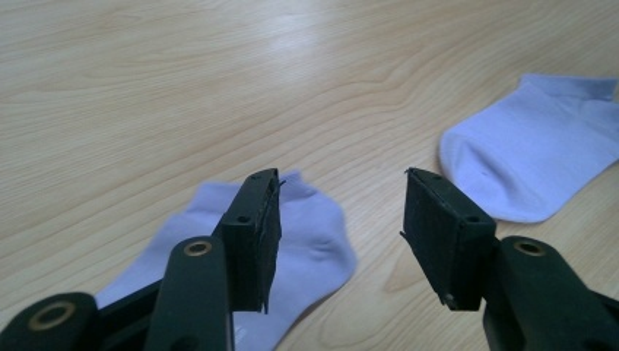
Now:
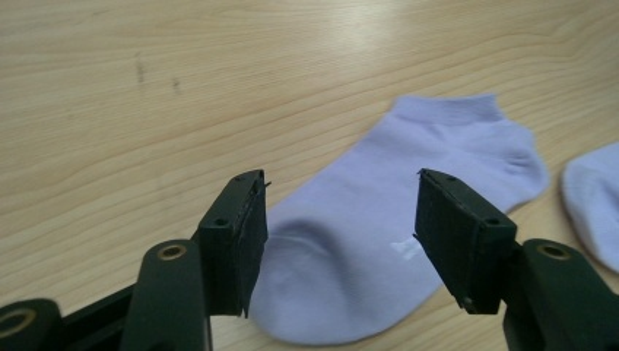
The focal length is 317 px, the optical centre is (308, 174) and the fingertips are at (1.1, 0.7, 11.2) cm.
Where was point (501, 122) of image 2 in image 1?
[313, 197]
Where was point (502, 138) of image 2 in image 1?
[308, 219]
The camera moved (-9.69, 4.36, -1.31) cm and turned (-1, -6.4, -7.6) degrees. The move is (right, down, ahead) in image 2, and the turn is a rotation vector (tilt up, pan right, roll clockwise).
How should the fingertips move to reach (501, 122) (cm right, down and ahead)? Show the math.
In image 1: (313, 197)
Lens distortion: small
Without the rotation = (313, 197) rotated by (1, 6.4, 7.6) degrees = (346, 194)
Shift in x = 346 - 501 = -155 px
Pixels from centre = 346 - 308 = 38 px
Depth = (focal length * move right - pixels from centre * move ahead) / shift = (317 * (-9.69) - 38 * (-1.31)) / (-155) = (-3071.73 - (-49.78)) / (-155) = -3021.95 / (-155) = 19.5 cm
Right of the camera ≈ 12.0 cm
Down from the camera ≈ -3.3 cm
From the fingertips = (right, down, depth) - fingertips = (12.0, -3.3, 19.5) - (1.1, 0.7, 11.2) = (10.9, -4.0, 8.3) cm
Would the fingertips close on that exact spot? no
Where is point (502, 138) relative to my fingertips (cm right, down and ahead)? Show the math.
In image 1: (308, 219)
Lens distortion: small
Without the rotation = (308, 219) rotated by (1, 6.4, 7.6) degrees = (338, 216)
Shift in x = 338 - 502 = -164 px
Pixels from centre = 338 - 308 = 30 px
Depth = (focal length * move right - pixels from centre * move ahead) / shift = (317 * (-9.69) - 30 * (-1.31)) / (-164) = (-3071.73 - (-39.3)) / (-164) = -3032.43 / (-164) = 18.5 cm
Right of the camera ≈ 11.5 cm
Down from the camera ≈ -2.2 cm
From the fingertips = (right, down, depth) - fingertips = (11.5, -2.2, 18.5) - (1.1, 0.7, 11.2) = (10.4, -2.9, 7.3) cm
Would the fingertips close on that exact spot? no
